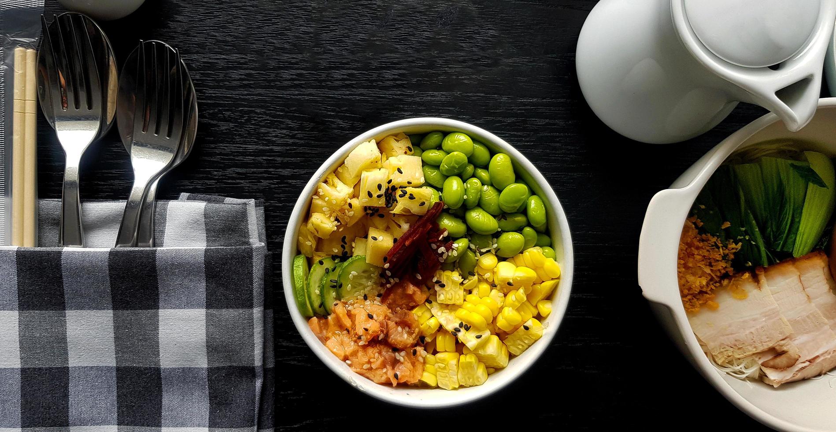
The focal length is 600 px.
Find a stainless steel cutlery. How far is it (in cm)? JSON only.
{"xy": [71, 104], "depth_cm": 33.2}
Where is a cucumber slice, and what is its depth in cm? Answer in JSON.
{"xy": [301, 285], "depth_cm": 30.5}
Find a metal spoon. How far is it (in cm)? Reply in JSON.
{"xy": [128, 135], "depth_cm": 33.7}
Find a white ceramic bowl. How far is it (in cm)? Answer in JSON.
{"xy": [517, 362], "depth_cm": 31.0}
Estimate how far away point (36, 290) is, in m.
0.323
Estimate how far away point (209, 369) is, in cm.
33.4
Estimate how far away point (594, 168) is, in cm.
35.2
